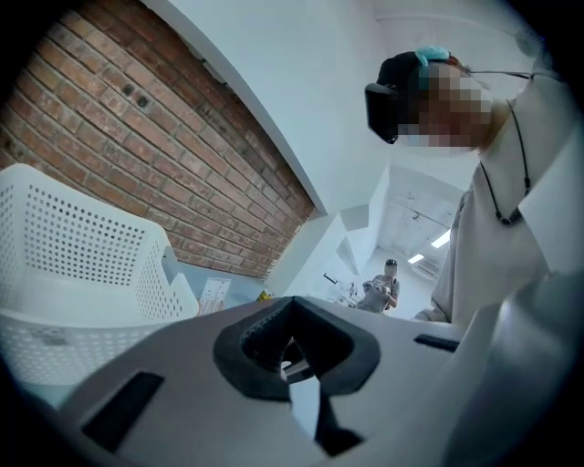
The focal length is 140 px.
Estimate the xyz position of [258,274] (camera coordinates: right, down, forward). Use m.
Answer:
(-0.234, 0.302, 0.931)

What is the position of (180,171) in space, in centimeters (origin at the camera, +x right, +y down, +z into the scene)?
(-38.6, -20.8, 37.8)

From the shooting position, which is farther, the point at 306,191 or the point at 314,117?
the point at 306,191

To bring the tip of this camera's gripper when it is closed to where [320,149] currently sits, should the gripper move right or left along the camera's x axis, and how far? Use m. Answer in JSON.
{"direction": "right", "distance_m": 0.136}

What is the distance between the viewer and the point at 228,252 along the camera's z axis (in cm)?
67.8

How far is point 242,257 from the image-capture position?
76.1 centimetres

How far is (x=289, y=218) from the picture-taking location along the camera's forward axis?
2.982ft

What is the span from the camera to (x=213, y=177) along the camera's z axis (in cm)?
47.3

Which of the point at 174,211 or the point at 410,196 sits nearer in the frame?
the point at 174,211

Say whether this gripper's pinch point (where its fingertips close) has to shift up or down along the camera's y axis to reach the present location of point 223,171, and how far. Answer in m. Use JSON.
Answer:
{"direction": "up", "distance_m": 0.290}

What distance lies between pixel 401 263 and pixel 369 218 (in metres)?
5.285

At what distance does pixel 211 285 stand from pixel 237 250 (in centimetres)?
36.3

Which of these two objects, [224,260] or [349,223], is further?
[349,223]

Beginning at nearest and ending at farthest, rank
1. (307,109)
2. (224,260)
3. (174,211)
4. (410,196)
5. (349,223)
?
(174,211)
(307,109)
(224,260)
(349,223)
(410,196)

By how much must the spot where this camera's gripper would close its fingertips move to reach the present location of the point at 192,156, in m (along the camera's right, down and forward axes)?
(-0.356, -0.315, 0.275)

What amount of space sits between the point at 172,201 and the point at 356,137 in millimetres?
1109

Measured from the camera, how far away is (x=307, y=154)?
579 mm

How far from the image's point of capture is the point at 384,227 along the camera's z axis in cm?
382.6

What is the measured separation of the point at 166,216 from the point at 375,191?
117.0cm

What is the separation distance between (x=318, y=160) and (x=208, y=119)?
52.1 centimetres

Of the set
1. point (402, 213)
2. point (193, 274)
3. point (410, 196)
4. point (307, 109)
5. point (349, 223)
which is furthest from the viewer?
point (402, 213)

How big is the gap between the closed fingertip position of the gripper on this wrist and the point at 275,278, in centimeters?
91.6

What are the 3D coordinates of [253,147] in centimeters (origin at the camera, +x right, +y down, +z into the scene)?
(-16.6, -35.9, 52.5)

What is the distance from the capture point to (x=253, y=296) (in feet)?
2.251

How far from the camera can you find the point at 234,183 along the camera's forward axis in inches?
21.60

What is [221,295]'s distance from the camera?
0.402 m

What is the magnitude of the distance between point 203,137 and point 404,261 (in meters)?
6.480
